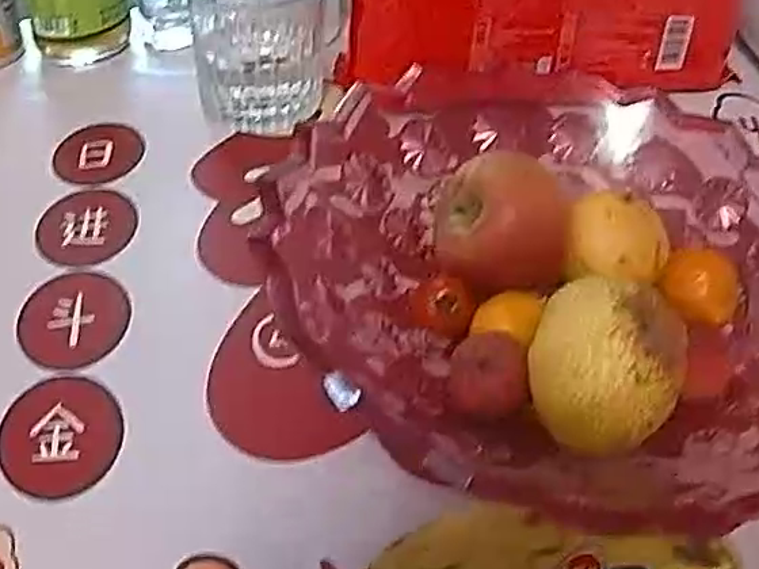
width of the red apple at (x=503, y=209)? Answer: 5.9 centimeters
Please tell me the depth of the pink fruit bowl as seen from the camera. Answer: 36.5 centimeters
Could you estimate how far the red apple at (x=503, y=209) is from the camera? Answer: 34.1 centimeters
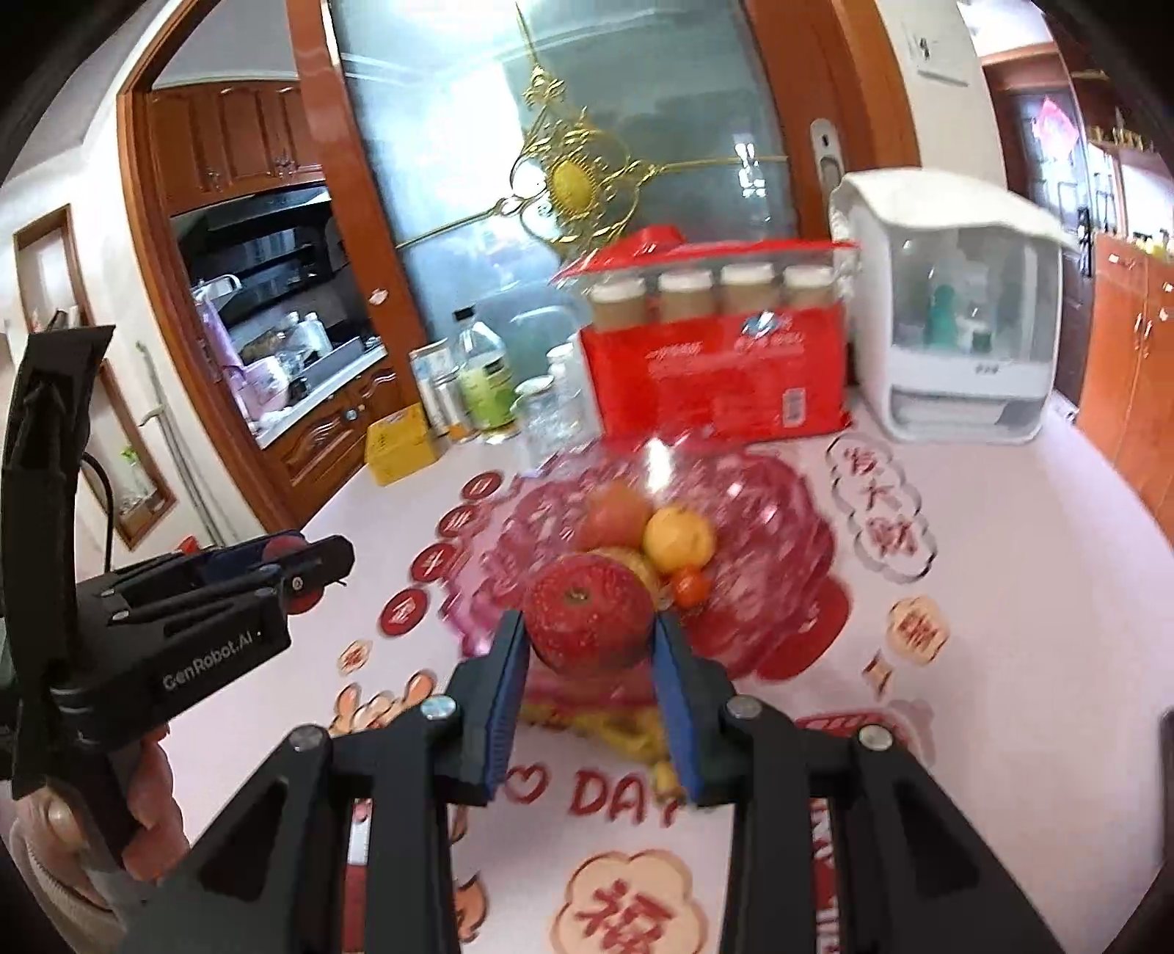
width of the yellow fruit at (x=679, y=538)? Answer: 5.4 centimeters
Please tell me the depth of the red apple at (x=588, y=610) as seen from the camera. Answer: 10.7 centimeters
Could you estimate how far the yellow fruit at (x=679, y=538) is from the camera? Answer: 32.3 centimeters
